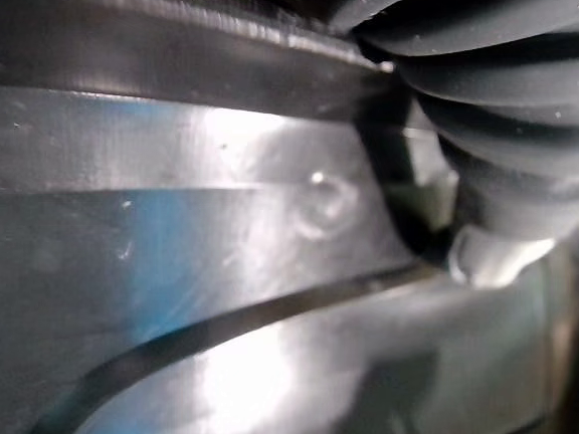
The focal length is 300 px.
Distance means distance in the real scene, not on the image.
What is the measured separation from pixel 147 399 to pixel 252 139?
0.072 meters

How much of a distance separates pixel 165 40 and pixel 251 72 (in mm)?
19

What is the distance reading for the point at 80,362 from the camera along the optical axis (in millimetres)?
74

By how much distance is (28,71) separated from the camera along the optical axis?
0.226 ft

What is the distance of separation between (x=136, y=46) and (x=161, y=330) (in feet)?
0.220

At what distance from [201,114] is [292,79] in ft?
0.083

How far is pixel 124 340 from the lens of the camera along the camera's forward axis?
78 mm

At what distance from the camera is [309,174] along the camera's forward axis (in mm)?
96

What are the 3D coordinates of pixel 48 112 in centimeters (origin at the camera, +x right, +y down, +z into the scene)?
(-5.3, -2.3, 7.3)

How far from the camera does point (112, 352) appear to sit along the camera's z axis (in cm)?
7.7

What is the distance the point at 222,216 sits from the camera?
8.7cm

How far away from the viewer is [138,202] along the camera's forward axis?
0.261 feet

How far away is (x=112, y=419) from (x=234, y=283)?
4.2cm

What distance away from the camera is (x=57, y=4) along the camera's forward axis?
62 millimetres

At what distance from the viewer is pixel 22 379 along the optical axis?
70mm

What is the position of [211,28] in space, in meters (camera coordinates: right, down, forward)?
(-0.016, -0.040, 0.069)

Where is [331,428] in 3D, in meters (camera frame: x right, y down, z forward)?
(0.013, 0.067, 0.093)

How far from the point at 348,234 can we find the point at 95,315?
7.4cm

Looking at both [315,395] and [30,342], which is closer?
[30,342]
